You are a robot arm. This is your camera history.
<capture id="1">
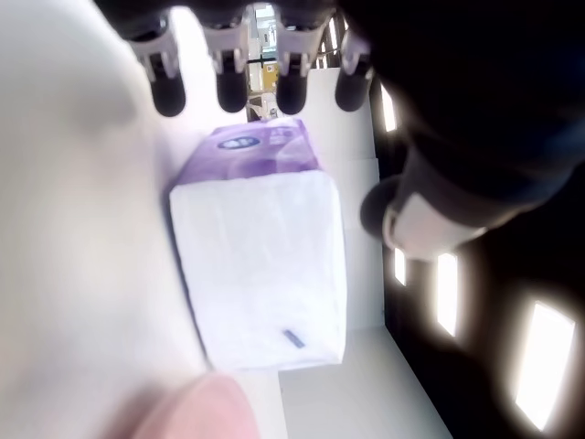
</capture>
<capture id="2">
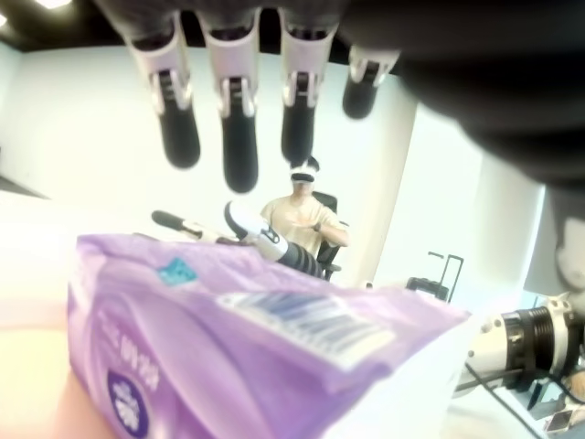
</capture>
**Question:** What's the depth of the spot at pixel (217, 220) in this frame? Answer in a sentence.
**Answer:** Seen from the camera, the spot at pixel (217, 220) lies at a depth of 367.6 cm.

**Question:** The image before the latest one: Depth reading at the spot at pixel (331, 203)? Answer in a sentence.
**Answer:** Measured from the camera, the spot at pixel (331, 203) is 15.0 cm away.

